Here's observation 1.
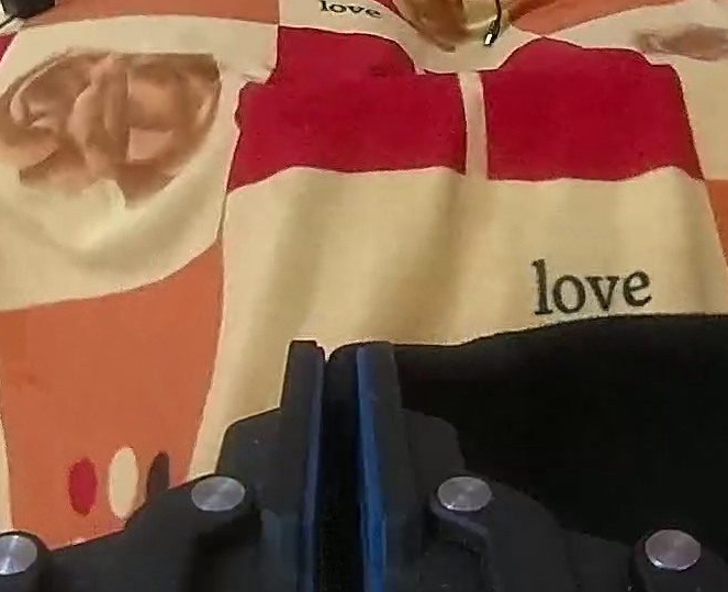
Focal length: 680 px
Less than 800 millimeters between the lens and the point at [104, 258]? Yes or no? Yes.
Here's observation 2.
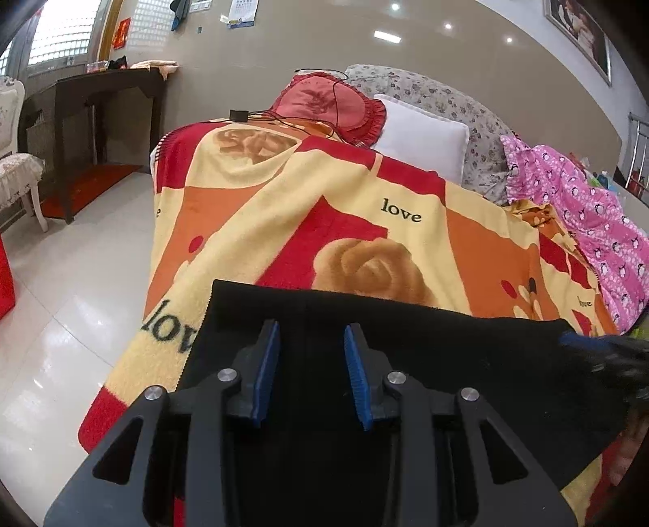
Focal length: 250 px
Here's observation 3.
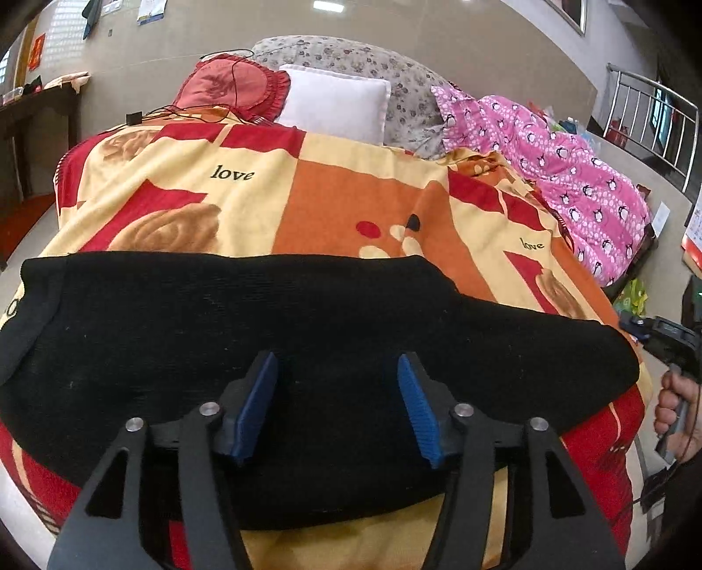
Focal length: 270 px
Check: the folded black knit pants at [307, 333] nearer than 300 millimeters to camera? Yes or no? Yes.
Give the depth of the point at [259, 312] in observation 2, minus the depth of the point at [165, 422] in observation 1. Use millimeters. -224 millimeters.
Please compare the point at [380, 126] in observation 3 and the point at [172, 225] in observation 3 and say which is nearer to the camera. The point at [172, 225] in observation 3.
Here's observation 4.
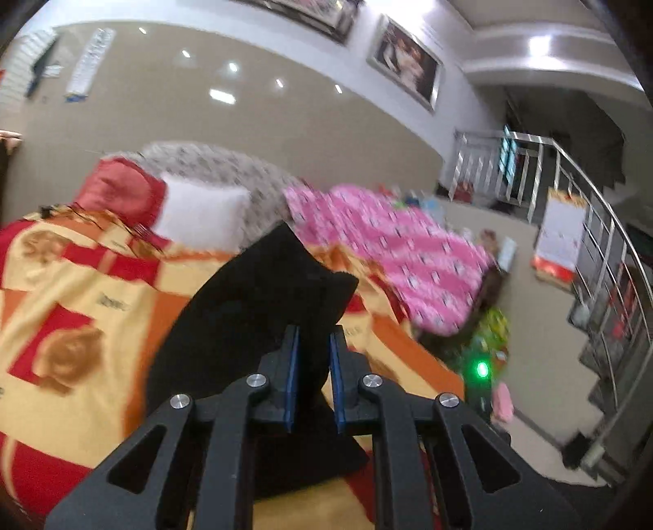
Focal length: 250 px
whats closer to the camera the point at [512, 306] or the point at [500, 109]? The point at [512, 306].
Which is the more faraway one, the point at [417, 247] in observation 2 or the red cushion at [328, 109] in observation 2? The red cushion at [328, 109] in observation 2.
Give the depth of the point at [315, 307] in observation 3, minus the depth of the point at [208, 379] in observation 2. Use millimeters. 60 millimeters.
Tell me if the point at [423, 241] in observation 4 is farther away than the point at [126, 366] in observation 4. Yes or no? Yes.
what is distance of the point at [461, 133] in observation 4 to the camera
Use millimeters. 2052 millimeters.
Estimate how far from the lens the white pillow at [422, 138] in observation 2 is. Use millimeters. 731 millimeters.
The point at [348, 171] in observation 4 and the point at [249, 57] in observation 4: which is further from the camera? The point at [348, 171] in observation 4.
